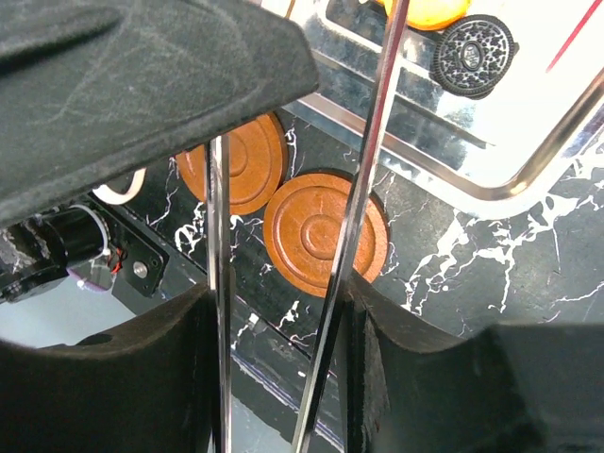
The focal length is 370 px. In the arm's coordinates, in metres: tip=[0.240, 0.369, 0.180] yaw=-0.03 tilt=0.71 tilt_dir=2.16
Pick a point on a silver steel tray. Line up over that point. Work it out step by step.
Silver steel tray: pixel (489, 155)
Spot straight below the gripper: (378, 194)
Offset right in the picture ≈ 0.073 m
Offset up in the picture ≈ 0.034 m
Picture right, in the arm's axes = (cos(yaw), sin(yaw)) = (cos(-0.03), sin(-0.03)) = (1.000, -0.030)
Picture up, in the arm's axes = (-sin(yaw), cos(yaw)) = (0.030, 1.000)
Move = offset right · picture right + offset up · picture up = 0.073 · (1.000, -0.030) + 0.034 · (0.030, 1.000) = (0.074, 0.032) m
New position = tip + move = (0.240, 0.369) + (0.074, 0.032) = (0.314, 0.401) m
Distance to move = √(0.074² + 0.032²) = 0.081 m
Lined up already (within 0.02 m)? 0.081 ≥ 0.02, so no
